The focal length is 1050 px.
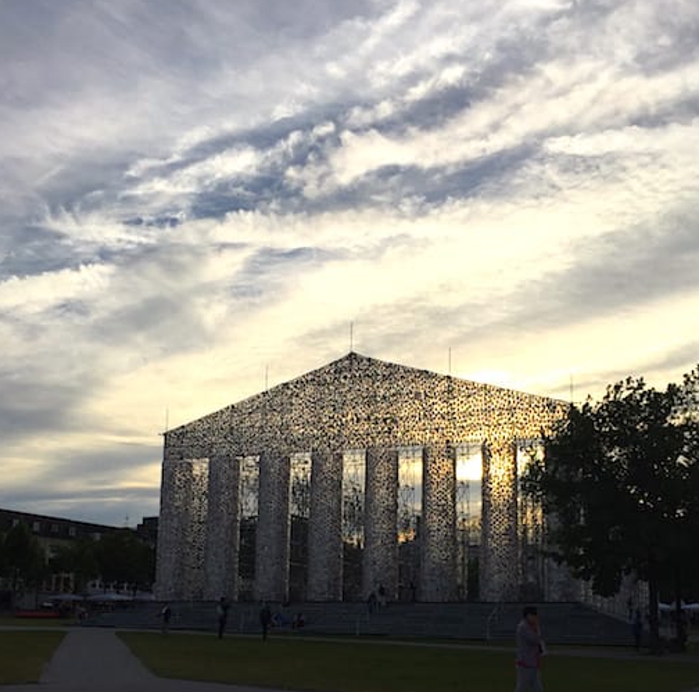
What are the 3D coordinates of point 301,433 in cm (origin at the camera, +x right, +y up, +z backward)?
(-316, -578, -6941)

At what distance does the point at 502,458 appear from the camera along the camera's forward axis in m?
61.4

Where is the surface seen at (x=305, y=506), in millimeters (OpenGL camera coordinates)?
(-2920, -10762, -70163)

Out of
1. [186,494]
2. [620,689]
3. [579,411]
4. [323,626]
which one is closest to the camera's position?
[620,689]

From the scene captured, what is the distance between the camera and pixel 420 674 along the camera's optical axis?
24587mm

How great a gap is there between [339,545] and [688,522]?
30.7 metres

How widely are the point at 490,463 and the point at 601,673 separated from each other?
3502cm

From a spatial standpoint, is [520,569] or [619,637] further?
[520,569]

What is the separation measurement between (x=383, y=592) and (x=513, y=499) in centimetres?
943

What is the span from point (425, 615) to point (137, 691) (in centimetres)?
3980

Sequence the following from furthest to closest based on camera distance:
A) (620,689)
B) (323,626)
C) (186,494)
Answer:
1. (186,494)
2. (323,626)
3. (620,689)

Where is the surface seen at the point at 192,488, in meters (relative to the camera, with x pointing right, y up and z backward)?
(-11.20, -10.18, -74.68)

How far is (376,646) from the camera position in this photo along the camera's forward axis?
40363 mm

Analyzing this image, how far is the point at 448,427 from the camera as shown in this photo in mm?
63327

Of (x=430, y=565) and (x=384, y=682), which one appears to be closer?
(x=384, y=682)

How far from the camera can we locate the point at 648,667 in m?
30.0

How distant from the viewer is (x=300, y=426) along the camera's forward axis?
69605 mm

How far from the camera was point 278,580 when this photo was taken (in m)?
69.3

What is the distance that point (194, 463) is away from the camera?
7477 cm

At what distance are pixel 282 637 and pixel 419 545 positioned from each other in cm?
1605

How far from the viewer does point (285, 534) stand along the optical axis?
6982 cm

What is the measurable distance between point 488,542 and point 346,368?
15.3 meters

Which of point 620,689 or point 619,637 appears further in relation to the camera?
point 619,637
